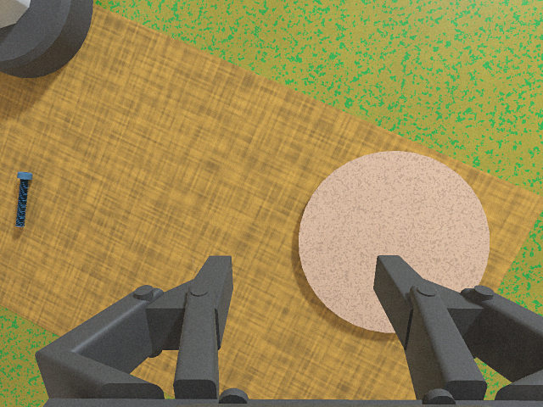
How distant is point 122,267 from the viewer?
20.1 centimetres

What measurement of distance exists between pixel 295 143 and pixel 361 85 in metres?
0.049

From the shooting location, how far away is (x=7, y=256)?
0.690ft

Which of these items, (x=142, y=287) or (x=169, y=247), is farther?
(x=169, y=247)

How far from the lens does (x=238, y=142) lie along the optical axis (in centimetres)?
18.7

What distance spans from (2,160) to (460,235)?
28.7 centimetres

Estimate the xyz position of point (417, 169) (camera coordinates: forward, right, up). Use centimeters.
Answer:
(17.2, 8.1, 1.9)

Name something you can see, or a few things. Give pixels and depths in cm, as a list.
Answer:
- bolt (22,197): 20.0 cm
- coaster (390,221): 17.6 cm

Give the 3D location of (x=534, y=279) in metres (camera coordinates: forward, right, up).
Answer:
(0.173, 0.146, -0.042)

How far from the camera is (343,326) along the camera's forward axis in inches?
7.36

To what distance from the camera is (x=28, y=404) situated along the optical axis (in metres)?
0.216

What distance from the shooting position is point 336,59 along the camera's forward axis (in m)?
0.178

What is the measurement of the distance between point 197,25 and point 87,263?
0.542 ft

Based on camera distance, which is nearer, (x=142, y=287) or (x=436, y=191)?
(x=142, y=287)

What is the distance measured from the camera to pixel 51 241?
0.675 feet

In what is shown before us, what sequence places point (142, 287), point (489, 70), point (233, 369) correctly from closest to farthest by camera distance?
point (142, 287) < point (489, 70) < point (233, 369)

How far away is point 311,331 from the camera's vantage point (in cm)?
18.9

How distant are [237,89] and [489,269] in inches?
6.98
